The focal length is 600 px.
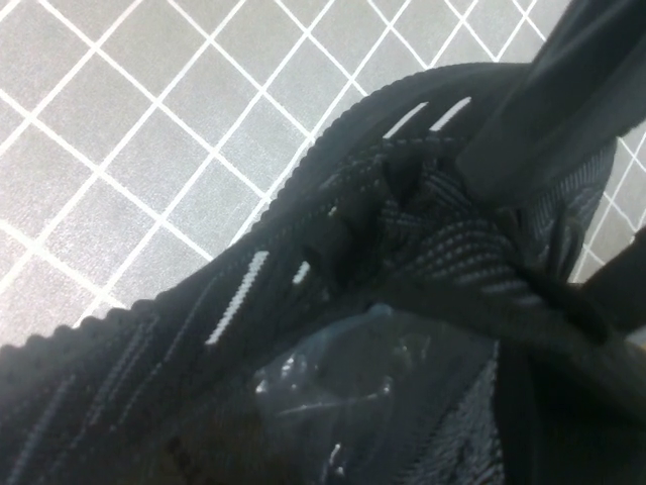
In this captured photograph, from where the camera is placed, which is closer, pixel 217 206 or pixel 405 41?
pixel 217 206

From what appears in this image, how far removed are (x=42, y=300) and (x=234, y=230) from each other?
0.342ft

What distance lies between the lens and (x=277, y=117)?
0.357 metres

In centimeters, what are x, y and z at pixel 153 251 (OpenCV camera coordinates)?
(-8.5, 0.1, 32.1)

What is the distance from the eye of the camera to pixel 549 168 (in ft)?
0.367

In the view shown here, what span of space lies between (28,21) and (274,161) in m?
0.141

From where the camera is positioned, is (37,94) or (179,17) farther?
(179,17)

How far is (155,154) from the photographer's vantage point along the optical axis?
322 mm

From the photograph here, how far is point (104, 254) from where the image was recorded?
309 millimetres

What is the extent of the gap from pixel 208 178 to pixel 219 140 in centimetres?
2.2

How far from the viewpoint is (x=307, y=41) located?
0.368m

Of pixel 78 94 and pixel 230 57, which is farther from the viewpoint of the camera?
pixel 230 57

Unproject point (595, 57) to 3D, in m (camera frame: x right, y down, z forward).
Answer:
(0.048, -0.033, 0.106)

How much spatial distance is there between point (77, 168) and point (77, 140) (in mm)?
14

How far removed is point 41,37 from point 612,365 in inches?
11.61

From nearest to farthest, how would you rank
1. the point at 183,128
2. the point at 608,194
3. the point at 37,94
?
the point at 37,94, the point at 183,128, the point at 608,194

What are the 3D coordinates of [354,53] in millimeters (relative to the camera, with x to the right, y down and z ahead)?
(25, -124, 384)

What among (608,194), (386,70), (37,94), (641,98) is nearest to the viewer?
(641,98)

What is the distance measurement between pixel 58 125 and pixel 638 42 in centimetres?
26.8

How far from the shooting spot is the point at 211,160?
0.337 meters

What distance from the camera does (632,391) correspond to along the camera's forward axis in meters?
0.089

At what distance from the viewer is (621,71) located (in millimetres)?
103

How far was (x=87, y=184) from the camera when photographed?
1.003 ft
